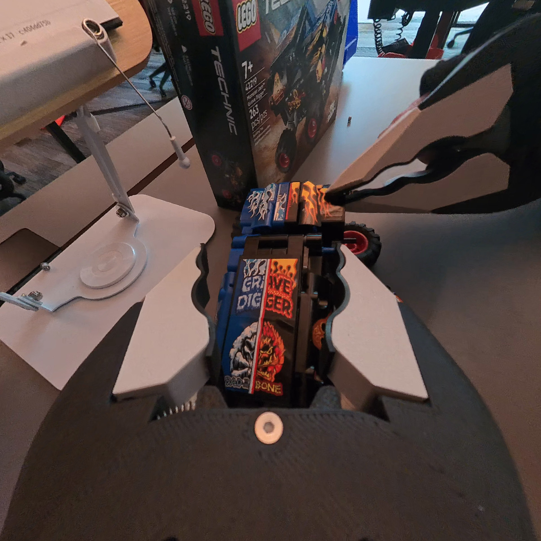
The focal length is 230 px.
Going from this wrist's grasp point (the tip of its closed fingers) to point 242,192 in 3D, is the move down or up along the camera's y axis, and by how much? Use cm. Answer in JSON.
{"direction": "up", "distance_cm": 7.6}

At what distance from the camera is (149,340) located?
0.073 metres

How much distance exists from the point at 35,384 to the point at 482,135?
0.383 meters

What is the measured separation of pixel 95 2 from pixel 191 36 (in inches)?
2.69

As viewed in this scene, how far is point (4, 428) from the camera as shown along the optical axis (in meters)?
0.189

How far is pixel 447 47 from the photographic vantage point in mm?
2125

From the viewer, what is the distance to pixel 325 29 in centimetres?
24.9

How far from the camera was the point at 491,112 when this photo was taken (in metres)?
0.120

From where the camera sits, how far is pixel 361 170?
0.465 feet

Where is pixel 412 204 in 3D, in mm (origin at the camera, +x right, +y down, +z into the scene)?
(91, -42, 145)

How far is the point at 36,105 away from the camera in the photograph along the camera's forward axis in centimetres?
13.9

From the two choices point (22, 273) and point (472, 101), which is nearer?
point (472, 101)

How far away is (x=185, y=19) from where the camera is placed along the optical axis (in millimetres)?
153

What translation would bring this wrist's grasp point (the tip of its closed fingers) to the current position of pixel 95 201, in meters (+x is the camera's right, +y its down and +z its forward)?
(-0.265, -0.089, 0.193)

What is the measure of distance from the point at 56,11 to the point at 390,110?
17.06 inches

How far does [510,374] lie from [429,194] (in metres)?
0.153

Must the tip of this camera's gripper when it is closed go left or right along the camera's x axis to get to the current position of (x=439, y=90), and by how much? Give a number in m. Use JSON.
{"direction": "right", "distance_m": 0.088}

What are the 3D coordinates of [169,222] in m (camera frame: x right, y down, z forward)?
(-0.132, -0.062, 0.296)

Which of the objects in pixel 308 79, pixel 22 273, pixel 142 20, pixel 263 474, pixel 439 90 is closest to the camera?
pixel 263 474

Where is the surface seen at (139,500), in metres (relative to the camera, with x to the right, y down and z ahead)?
(-0.023, 0.040, 0.040)

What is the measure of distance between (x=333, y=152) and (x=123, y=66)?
0.269m

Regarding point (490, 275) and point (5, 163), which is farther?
point (5, 163)

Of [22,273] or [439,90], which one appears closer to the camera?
[439,90]

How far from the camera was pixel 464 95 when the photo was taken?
11.8 centimetres

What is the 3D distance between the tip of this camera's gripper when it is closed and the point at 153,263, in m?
0.175

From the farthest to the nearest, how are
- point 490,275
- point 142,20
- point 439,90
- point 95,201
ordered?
point 95,201, point 490,275, point 142,20, point 439,90

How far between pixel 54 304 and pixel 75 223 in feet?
0.459
